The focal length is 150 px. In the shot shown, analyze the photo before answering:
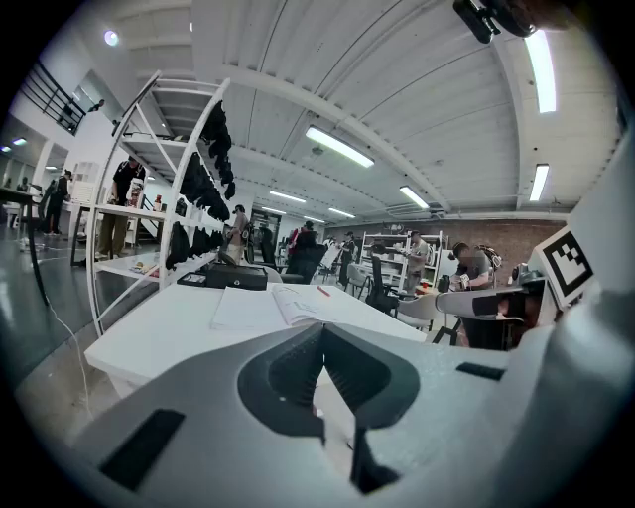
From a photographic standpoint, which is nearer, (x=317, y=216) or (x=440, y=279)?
(x=440, y=279)

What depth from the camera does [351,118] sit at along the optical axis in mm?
1617

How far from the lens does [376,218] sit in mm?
4859

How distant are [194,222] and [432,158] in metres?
3.37

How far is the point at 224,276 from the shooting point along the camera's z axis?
1.666 ft

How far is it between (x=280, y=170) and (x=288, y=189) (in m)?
1.06

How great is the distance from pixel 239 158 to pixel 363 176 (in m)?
2.96

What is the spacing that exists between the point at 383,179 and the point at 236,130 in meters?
3.22

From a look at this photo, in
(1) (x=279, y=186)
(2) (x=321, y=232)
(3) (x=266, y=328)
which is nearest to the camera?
(3) (x=266, y=328)

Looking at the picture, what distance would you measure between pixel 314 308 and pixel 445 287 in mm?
1770

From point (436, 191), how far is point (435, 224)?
49.56 inches

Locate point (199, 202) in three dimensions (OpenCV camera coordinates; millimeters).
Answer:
(-914, -365, 935)

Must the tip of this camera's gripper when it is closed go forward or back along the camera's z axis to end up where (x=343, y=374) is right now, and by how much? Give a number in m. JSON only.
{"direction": "back", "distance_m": 0.032}

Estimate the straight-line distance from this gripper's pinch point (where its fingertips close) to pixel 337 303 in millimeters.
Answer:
533

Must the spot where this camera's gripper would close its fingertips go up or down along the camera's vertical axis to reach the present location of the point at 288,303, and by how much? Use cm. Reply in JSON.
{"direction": "down", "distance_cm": 9.9}

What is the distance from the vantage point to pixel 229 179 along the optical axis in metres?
1.56

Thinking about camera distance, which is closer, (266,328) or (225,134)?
(266,328)

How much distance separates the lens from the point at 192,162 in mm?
596

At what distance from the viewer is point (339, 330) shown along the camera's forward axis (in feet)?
0.29

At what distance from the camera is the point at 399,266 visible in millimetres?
4069

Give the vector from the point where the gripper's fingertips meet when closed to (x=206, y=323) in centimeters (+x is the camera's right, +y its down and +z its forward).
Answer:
(-27.4, 12.0, 17.2)

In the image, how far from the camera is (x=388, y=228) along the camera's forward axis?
459.8cm

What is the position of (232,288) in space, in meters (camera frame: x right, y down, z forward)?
(-0.320, 0.138, 0.496)

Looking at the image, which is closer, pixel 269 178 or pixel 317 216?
pixel 269 178

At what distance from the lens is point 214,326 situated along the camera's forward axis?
0.910ft

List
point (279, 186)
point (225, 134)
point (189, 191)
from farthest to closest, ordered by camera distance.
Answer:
point (279, 186), point (225, 134), point (189, 191)

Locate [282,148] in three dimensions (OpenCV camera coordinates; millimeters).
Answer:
(-754, -2062, 2622)
